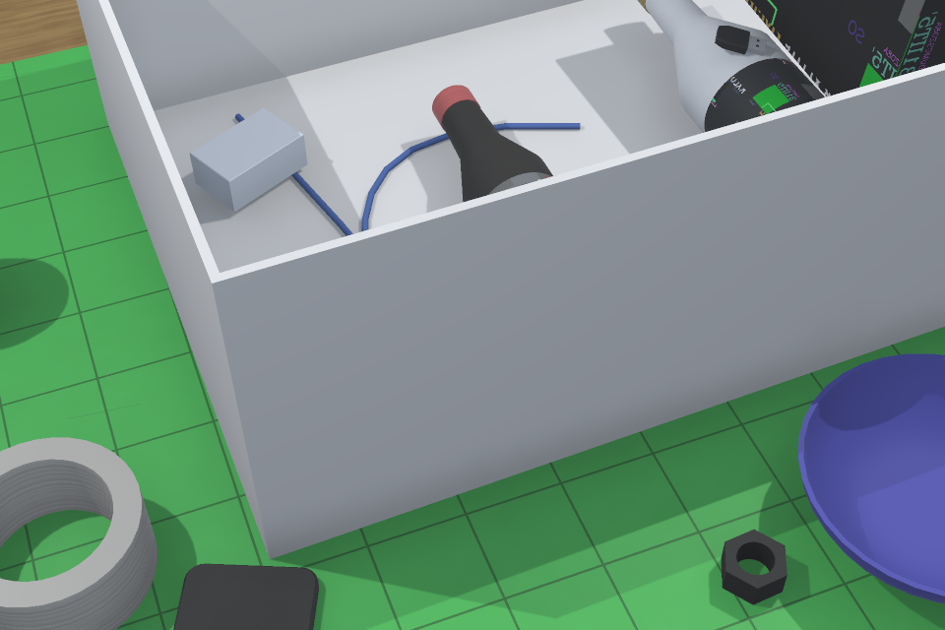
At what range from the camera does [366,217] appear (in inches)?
37.20

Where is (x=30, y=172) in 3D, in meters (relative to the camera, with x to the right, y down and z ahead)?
(-0.309, -0.099, 0.988)

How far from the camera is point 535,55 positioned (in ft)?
3.500

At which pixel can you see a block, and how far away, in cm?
[248,158], 94.2 cm

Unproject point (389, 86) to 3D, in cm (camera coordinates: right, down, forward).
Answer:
(-6.1, -16.9, 104.4)

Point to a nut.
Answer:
[759,552]

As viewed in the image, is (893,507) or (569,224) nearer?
(569,224)

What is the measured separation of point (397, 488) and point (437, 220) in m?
0.196

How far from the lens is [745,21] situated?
1.094 meters

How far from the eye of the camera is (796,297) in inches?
31.41

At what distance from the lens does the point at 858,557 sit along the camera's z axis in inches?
28.51

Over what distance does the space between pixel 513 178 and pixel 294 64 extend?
9.65 inches

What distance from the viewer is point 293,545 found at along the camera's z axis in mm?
775

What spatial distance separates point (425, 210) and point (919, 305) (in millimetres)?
324

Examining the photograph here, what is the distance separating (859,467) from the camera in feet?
2.647

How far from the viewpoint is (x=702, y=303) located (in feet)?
2.513

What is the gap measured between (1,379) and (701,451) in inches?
16.67

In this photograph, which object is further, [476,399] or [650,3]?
[650,3]

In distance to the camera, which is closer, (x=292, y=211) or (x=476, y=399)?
(x=476, y=399)
